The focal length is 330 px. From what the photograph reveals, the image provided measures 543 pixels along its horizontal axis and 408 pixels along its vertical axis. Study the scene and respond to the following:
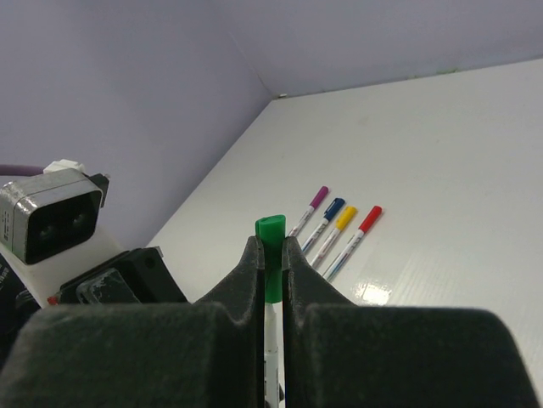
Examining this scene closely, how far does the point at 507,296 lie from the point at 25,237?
0.37 meters

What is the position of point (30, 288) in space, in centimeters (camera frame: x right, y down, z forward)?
(-13.6, 4.4, 18.1)

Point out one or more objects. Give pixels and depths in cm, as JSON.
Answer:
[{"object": "cap", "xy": [271, 255], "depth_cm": 12.6}]

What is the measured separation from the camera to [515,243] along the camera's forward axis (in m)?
0.33

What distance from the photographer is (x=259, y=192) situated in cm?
65.6

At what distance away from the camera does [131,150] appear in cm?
75.7

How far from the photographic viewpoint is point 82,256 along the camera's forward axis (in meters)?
0.20

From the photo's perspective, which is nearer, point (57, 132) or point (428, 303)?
point (428, 303)

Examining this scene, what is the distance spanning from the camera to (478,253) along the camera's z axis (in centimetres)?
34.2

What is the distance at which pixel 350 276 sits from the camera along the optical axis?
1.349 feet

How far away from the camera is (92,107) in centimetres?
69.5

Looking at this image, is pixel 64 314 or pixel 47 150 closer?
pixel 64 314

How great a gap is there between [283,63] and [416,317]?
0.90 m

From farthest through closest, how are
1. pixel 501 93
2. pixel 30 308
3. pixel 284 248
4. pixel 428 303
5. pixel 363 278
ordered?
pixel 501 93 → pixel 363 278 → pixel 428 303 → pixel 30 308 → pixel 284 248

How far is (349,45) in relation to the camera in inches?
27.19

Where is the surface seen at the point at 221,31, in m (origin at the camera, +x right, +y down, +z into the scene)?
(-0.143, -0.456, 0.855)

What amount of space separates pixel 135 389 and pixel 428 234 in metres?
0.41

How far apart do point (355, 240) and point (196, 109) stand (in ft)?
1.93
